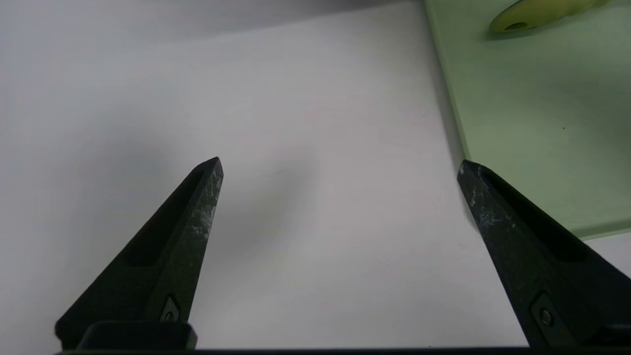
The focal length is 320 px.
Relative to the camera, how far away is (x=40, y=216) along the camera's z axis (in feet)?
0.821

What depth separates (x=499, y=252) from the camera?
0.096 metres

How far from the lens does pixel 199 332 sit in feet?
0.769

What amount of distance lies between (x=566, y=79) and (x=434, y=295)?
0.692 ft

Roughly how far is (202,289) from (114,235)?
8.2cm

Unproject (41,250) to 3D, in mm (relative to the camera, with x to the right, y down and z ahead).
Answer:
(-214, 56, 246)

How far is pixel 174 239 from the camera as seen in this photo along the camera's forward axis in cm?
8.1

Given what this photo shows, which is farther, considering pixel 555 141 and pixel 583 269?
pixel 555 141

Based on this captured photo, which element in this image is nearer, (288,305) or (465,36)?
(288,305)

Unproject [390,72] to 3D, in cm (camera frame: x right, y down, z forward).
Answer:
(6.4, -9.0, 26.8)

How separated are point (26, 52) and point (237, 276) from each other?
26.9 cm

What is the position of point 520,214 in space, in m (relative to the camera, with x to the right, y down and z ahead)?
(0.060, 0.010, 0.092)

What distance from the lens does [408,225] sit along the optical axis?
0.247 meters

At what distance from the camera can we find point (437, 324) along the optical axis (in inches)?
9.22

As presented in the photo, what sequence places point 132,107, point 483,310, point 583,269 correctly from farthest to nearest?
point 132,107, point 483,310, point 583,269

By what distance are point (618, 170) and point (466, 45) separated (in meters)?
0.157

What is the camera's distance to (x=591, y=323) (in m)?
0.064

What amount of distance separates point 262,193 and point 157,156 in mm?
92

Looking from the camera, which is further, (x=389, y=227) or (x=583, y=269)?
(x=389, y=227)

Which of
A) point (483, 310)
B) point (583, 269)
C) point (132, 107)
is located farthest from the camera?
point (132, 107)

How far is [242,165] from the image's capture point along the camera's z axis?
256 mm

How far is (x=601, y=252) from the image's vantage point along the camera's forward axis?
0.792 feet

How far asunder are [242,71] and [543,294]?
256 millimetres
